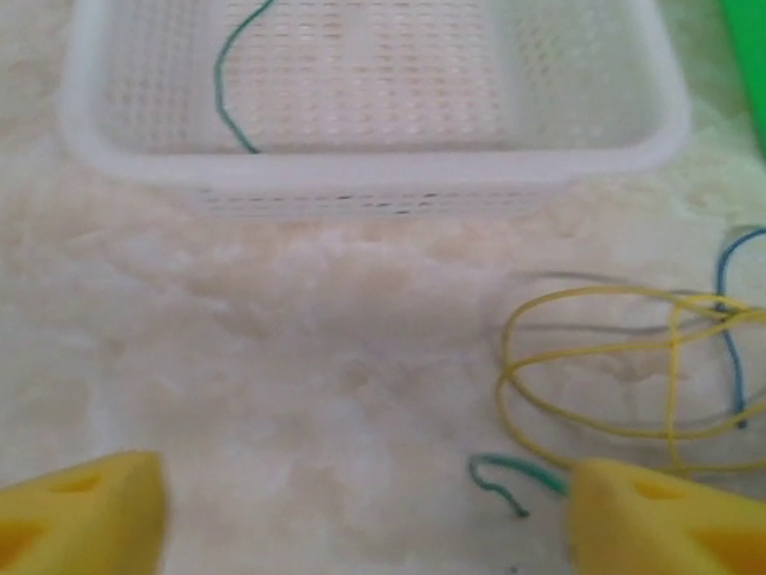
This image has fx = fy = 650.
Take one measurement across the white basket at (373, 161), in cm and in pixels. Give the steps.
Actual size ≈ 26.3 cm
Edge pixels: (73, 33), (668, 33)
Size in pixels = 668 - 73 = 595 px
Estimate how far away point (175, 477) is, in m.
0.293
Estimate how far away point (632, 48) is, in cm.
29.1
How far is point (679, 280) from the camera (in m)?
0.354
